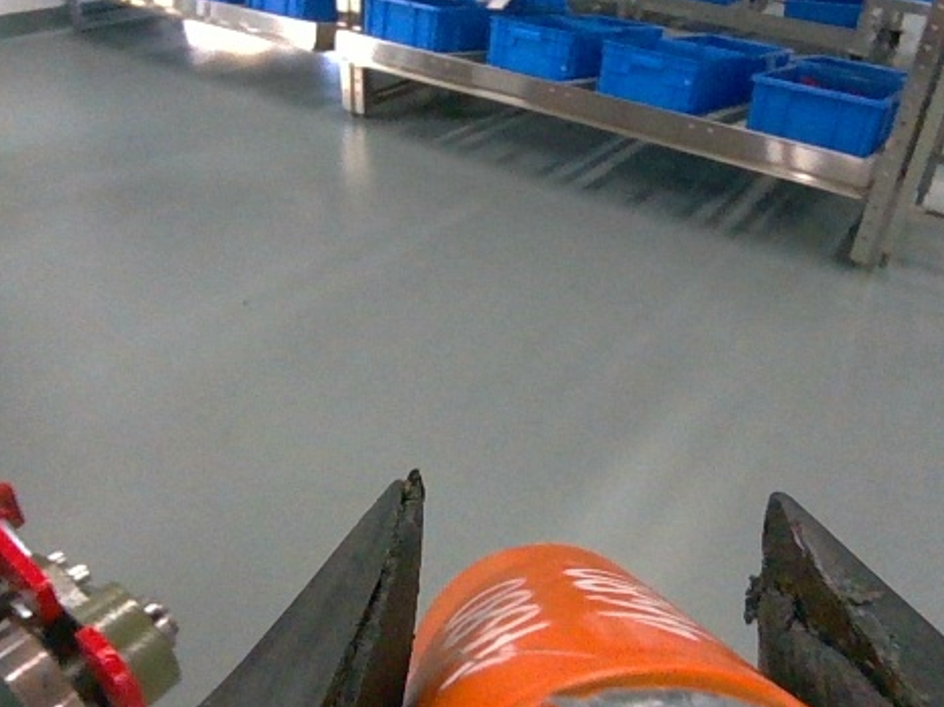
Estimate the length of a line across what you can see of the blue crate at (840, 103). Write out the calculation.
Actual size ≈ 37.7 cm
Endpoints: (755, 83), (894, 117)
Size in the image = √((894 − 755)² + (117 − 83)²) = 143 px
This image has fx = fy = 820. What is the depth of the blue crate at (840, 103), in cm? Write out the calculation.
Distance from the camera = focal length × actual size / size in the image = 820 × 37.7 / 143 = 216.2 cm
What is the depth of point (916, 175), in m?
2.287
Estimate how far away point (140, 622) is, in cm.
43.4
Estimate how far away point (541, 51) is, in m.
2.648
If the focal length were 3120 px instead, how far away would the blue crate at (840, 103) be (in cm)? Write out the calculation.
Distance from the camera = focal length × actual size / size in the image = 3120 × 37.7 / 143 = 822.5 cm
